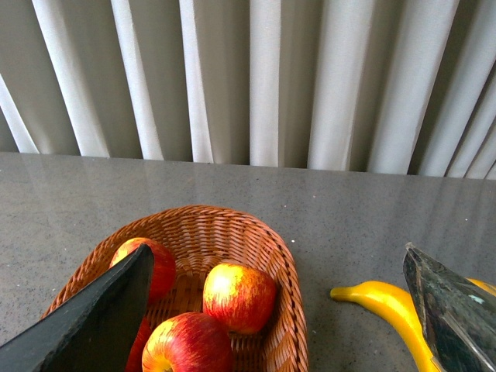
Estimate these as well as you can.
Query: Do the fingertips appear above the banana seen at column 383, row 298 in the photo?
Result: yes
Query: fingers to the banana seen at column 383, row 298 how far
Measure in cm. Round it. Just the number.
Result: 31
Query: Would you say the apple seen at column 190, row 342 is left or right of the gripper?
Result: left
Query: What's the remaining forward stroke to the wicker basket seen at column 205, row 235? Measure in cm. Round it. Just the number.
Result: 26
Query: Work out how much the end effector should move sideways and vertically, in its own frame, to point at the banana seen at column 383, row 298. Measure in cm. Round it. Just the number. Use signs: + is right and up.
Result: 15, -21
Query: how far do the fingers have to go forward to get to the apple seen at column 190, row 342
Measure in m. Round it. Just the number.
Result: 0.07
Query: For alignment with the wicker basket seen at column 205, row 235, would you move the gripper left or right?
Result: left
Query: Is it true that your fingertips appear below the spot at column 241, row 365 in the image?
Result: no
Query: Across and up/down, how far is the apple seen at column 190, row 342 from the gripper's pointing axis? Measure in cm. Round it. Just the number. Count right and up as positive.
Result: -5, -15
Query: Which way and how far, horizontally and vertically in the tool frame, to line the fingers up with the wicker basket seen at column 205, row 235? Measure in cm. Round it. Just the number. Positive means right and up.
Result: -7, -20
